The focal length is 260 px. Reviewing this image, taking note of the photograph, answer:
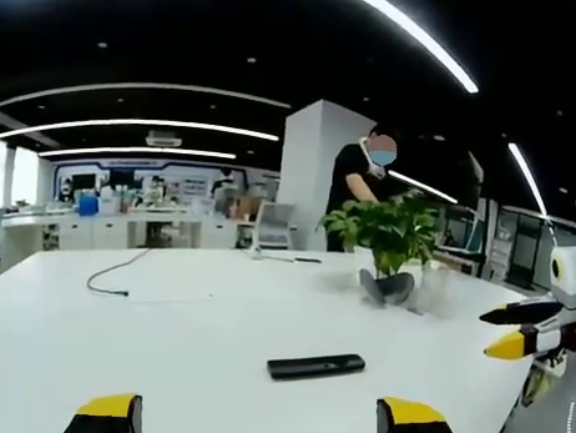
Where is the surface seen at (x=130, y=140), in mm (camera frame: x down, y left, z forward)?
(-1686, 3067, 4481)

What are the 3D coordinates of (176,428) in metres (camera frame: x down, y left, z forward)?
(0.214, 0.114, 0.188)

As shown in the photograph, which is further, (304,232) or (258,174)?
(258,174)

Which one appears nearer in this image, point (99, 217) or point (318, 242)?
point (99, 217)

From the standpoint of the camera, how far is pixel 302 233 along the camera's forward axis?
10.094 feet

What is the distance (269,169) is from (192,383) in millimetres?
5158

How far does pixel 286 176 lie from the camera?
3.594 metres

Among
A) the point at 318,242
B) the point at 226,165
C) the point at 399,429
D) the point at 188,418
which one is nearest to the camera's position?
the point at 399,429

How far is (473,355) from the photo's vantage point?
0.399 metres

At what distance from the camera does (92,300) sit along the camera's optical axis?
1.478 feet

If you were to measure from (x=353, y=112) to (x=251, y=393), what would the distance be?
3.481 m

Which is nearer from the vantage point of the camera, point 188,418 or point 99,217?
point 188,418

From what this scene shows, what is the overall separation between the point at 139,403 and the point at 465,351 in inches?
23.63

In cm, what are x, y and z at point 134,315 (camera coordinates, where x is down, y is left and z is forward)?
(18.2, 30.2, 42.5)

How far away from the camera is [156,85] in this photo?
2.839 m

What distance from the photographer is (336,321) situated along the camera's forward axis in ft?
1.750

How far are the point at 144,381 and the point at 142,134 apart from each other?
548.2cm

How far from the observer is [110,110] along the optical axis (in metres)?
3.394

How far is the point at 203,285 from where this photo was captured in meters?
0.664

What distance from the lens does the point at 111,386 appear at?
223mm

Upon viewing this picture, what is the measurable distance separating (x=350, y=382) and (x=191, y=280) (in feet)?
1.726

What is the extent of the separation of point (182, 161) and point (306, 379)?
5.216 meters

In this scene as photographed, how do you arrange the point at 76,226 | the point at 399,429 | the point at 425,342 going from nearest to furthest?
the point at 399,429, the point at 425,342, the point at 76,226
